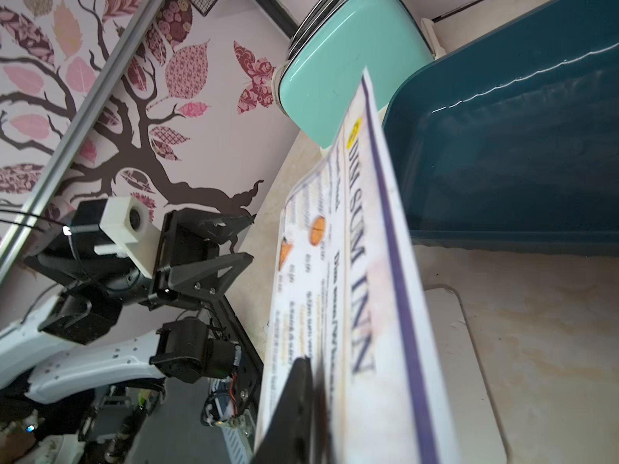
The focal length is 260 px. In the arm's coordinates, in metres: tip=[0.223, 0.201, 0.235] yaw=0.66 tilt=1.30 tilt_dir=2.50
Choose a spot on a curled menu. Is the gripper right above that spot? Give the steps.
Curled menu: at (337, 216)
Where the gripper would land: (506, 430)
Offset right in the picture ~ 0.024 m, after correcting for the viewing angle (in raw pixels, the point is left of the landing spot)
Offset up in the picture ~ 0.049 m
Picture right, in the arm's axes = (cos(yaw), sin(yaw)) = (cos(0.66), sin(0.66)) = (0.790, 0.613)
Picture up, in the arm's axes = (-sin(yaw), cos(yaw)) = (-0.613, 0.790)
Move = offset right * picture right + offset up * picture up = 0.024 * (0.790, 0.613) + 0.049 * (-0.613, 0.790) = (-0.011, 0.053) m
Target = tip + move = (0.223, 0.201) + (-0.011, 0.053) = (0.212, 0.254) m
Distance to move = sqrt((-0.011)**2 + 0.053**2) = 0.054 m
Lined up (within 0.02 m)? 0.054 >= 0.02, so no
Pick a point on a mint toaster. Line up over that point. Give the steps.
Mint toaster: at (353, 34)
Where the gripper would land: (506, 430)
Offset right in the picture ~ 0.030 m, after correcting for the viewing angle (in raw pixels, the point is left of the landing spot)
Offset up in the picture ~ 0.424 m
Picture right, in the arm's axes = (cos(yaw), sin(yaw)) = (cos(0.66), sin(0.66)) = (0.790, 0.613)
Picture up, in the arm's axes = (-sin(yaw), cos(yaw)) = (-0.613, 0.790)
Move = offset right * picture right + offset up * picture up = 0.030 * (0.790, 0.613) + 0.424 * (-0.613, 0.790) = (-0.236, 0.353) m
Target = tip + move = (0.223, 0.201) + (-0.236, 0.353) = (-0.013, 0.554) m
Distance to move = sqrt((-0.236)**2 + 0.353**2) = 0.425 m
Lined up before the move (within 0.02 m)? 0.425 >= 0.02, so no
